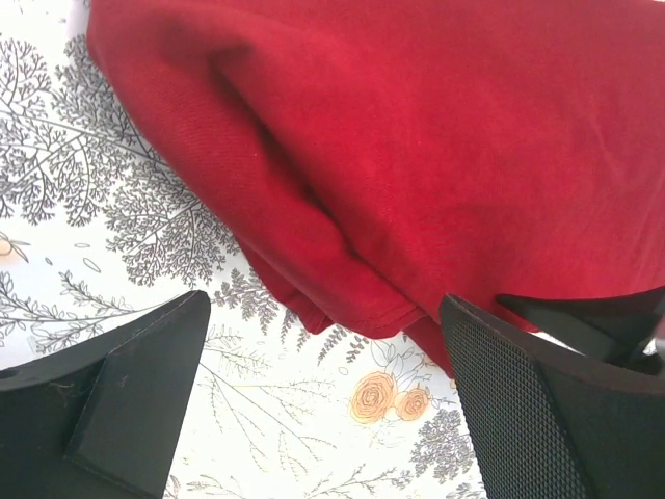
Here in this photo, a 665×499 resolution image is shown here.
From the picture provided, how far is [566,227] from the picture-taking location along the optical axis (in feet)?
0.976

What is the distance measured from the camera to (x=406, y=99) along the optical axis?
0.655 feet

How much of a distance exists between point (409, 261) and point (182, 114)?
0.120m

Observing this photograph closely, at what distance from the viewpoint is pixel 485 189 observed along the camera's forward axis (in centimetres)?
23.8

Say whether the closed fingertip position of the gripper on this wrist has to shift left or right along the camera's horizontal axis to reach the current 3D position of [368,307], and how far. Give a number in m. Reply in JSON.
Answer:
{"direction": "right", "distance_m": 0.023}

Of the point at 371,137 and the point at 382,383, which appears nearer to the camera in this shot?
the point at 371,137

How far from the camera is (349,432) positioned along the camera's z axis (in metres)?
0.274

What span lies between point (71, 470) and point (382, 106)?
166 mm

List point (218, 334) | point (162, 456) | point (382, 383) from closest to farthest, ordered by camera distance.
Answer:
1. point (162, 456)
2. point (218, 334)
3. point (382, 383)

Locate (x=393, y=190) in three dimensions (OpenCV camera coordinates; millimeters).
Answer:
(32, -29, 188)

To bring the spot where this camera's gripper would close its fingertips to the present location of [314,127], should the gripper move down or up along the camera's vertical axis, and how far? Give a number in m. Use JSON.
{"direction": "up", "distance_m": 0.066}

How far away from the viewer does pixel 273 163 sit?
0.165m

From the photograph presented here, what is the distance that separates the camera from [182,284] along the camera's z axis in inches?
7.88

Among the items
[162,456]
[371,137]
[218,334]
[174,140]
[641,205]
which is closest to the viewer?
[162,456]

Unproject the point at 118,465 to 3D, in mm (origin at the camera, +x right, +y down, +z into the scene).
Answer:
(-45, 46, 88)

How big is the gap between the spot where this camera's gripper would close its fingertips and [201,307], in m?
0.042

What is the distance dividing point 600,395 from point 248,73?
0.446 feet

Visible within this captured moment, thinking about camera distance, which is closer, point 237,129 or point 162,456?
point 162,456

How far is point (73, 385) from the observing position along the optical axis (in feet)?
0.235

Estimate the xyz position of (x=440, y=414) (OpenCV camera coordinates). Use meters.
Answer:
(0.090, 0.125, 0.315)

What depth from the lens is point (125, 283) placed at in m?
0.188

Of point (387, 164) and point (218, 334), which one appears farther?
point (218, 334)

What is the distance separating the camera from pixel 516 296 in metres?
0.280

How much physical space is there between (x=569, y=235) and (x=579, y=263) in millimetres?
34

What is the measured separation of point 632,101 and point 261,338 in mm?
324

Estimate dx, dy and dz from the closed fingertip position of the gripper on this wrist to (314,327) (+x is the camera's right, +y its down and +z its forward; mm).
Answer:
(-4, 25, 86)

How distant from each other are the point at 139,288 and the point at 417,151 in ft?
0.492
